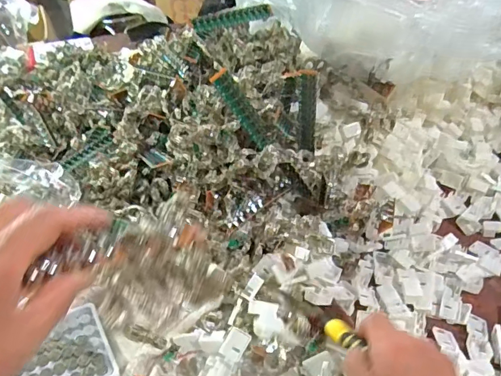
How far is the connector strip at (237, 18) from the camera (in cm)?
61.9
